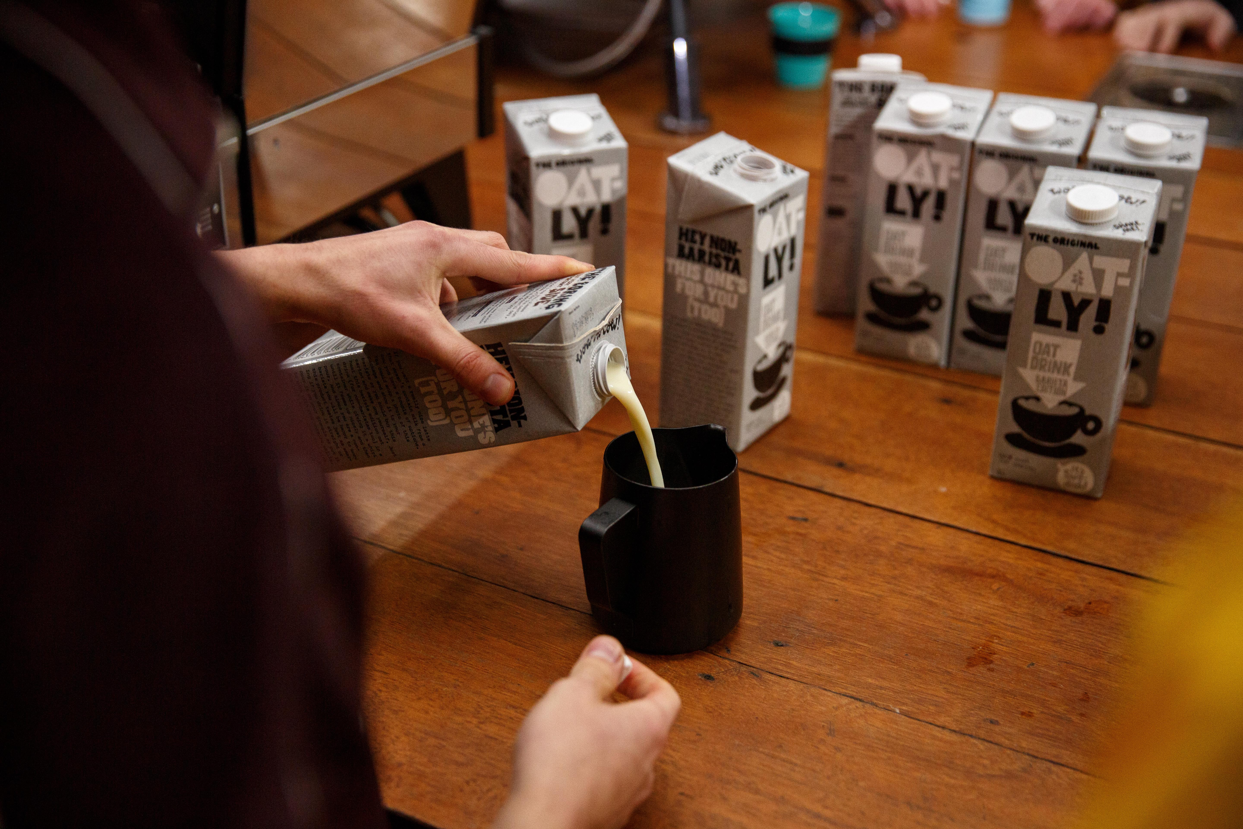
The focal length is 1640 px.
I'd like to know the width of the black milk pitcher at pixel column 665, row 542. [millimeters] 88
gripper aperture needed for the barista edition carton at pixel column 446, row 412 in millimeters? 81
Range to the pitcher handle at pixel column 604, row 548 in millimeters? 857
